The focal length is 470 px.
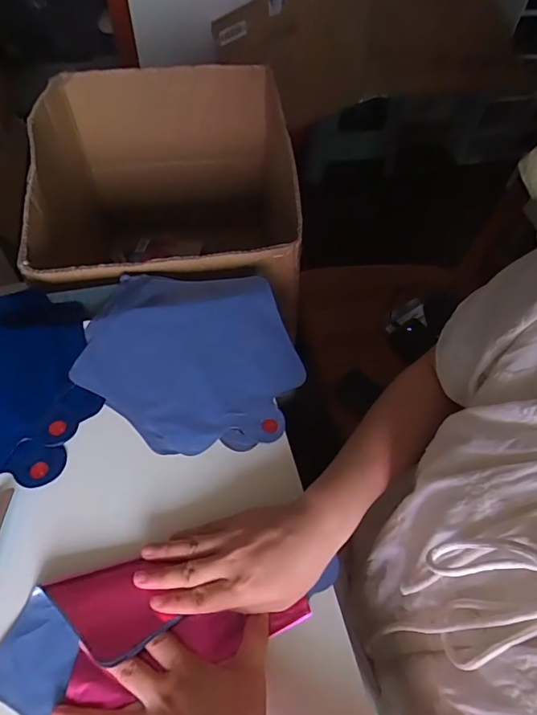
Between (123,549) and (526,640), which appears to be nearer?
(526,640)

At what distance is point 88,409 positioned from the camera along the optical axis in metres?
0.47

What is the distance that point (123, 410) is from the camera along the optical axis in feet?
1.54

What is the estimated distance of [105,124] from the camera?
91.4 cm

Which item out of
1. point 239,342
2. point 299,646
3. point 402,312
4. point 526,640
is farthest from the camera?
point 402,312

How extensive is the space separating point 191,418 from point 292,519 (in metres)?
0.15

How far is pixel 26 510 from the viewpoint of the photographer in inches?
16.02

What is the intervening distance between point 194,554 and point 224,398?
0.528 ft

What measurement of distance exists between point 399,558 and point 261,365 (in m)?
0.23

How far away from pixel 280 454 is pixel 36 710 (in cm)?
26.9

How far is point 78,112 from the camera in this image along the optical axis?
882 millimetres

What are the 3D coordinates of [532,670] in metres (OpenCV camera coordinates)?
(0.129, 0.153, 0.230)

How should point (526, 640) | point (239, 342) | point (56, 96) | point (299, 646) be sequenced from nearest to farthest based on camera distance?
point (526, 640)
point (299, 646)
point (239, 342)
point (56, 96)

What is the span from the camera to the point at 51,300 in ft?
1.85

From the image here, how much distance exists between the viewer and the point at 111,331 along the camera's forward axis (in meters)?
0.52

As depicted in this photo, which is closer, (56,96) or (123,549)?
(123,549)

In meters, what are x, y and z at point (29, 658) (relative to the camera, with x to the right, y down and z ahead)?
(-0.179, 0.226, 0.351)

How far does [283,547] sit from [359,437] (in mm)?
126

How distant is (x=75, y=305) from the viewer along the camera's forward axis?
557mm

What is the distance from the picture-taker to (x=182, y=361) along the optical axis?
20.08 inches

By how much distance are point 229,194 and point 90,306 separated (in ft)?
2.33

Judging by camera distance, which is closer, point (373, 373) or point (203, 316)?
point (203, 316)

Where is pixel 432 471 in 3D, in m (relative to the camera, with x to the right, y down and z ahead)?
(0.112, 0.078, 0.319)
